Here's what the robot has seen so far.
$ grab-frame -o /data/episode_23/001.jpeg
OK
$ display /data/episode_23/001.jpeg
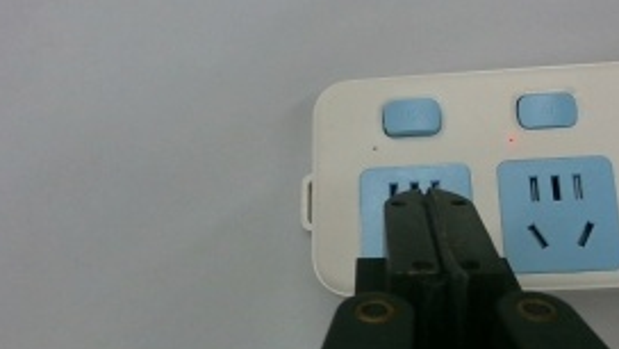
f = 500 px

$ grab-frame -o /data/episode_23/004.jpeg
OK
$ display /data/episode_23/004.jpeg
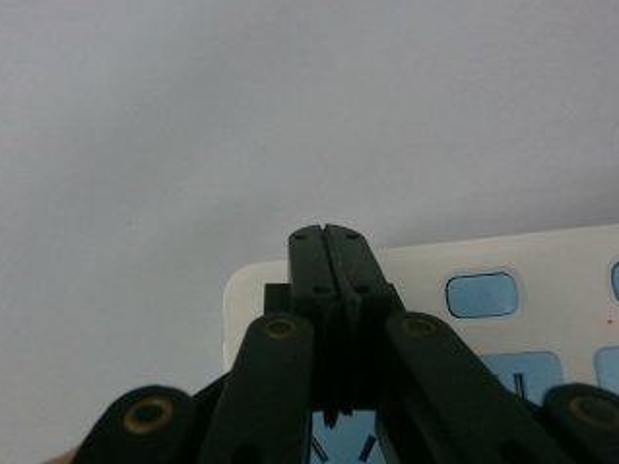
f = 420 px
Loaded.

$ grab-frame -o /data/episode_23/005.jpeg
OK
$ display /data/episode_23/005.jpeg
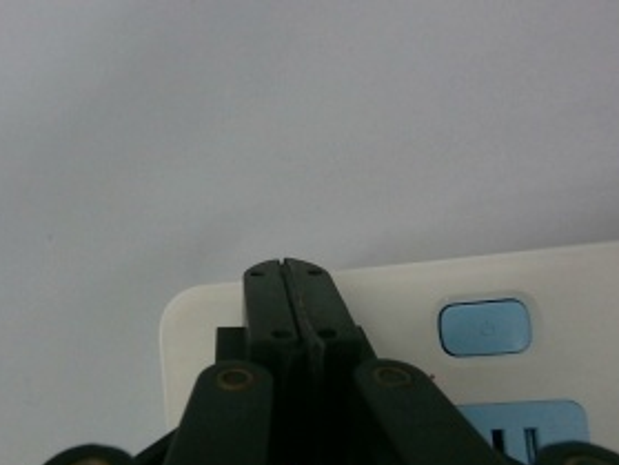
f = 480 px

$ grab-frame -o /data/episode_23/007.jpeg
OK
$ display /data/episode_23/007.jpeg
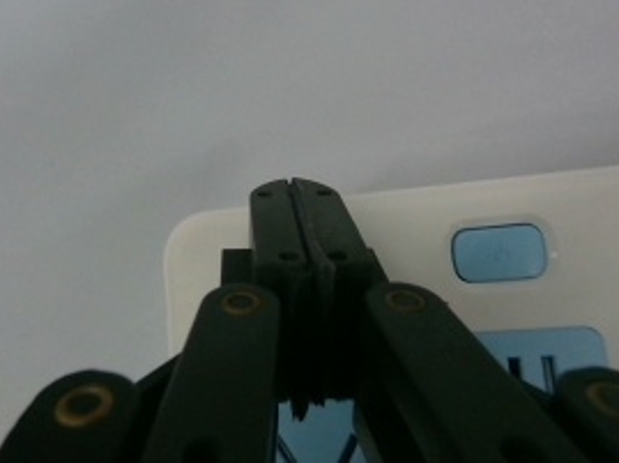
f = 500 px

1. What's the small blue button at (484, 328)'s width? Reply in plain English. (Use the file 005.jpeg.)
Approximately 0.011 metres.
